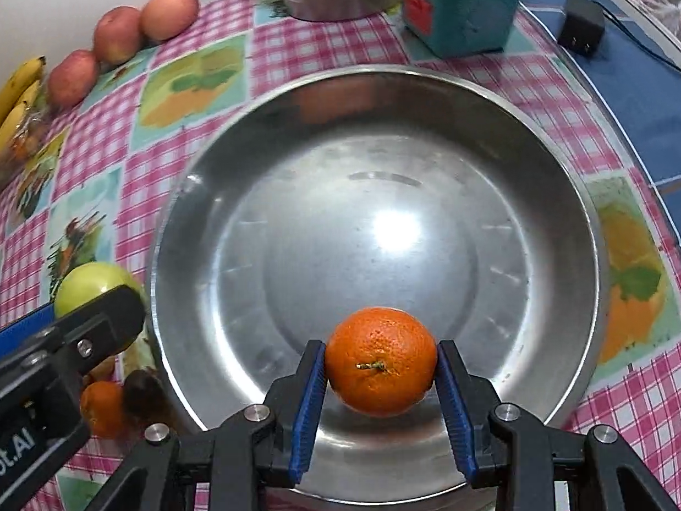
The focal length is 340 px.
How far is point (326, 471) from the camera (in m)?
0.131
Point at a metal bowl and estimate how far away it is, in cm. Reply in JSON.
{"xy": [358, 186], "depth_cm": 19.3}
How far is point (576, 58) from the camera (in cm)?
22.5
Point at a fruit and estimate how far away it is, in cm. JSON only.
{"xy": [380, 357], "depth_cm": 10.2}
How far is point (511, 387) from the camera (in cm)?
14.8
